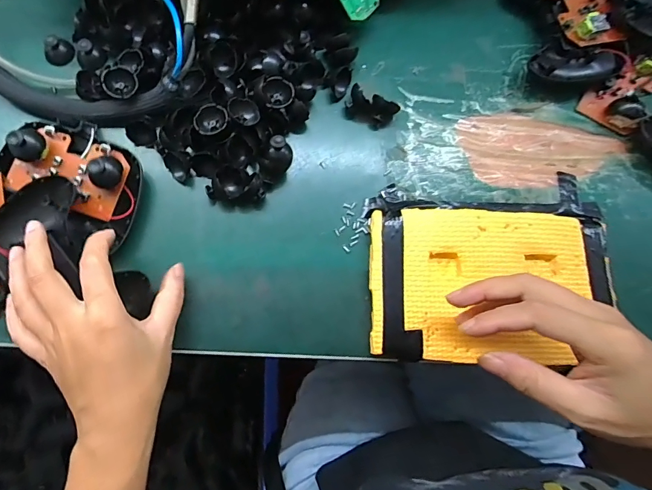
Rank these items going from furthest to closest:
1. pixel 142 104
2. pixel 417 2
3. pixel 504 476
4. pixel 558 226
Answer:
1. pixel 417 2
2. pixel 558 226
3. pixel 142 104
4. pixel 504 476

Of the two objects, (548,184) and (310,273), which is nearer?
(310,273)

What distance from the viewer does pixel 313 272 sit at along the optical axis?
13.04 inches

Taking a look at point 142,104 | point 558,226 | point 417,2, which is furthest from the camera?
point 417,2

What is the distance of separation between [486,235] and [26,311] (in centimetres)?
34.6

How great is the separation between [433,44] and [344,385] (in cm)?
38.5

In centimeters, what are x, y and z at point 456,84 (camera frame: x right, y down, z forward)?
(12.2, -15.3, 38.9)

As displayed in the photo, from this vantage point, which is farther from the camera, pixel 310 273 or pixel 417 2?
pixel 417 2

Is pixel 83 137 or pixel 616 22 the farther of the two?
pixel 616 22

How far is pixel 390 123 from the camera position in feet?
1.205

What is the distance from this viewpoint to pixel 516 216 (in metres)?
0.349

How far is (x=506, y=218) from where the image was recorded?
0.348 m

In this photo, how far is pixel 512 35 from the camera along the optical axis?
405mm

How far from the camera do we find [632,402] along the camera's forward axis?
239 mm

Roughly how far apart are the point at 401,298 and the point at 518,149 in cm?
18.7

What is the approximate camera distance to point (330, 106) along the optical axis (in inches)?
14.45

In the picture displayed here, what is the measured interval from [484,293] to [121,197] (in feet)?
0.921

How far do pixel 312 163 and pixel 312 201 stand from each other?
35 mm

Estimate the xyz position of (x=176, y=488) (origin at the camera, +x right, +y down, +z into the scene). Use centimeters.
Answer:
(-28.2, 45.3, 72.9)

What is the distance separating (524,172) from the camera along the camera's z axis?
14.95 inches

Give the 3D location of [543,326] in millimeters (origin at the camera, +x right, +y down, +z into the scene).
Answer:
(121, 46, 247)

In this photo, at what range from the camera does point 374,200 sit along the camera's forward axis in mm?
349

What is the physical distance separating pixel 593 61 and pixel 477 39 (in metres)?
0.105
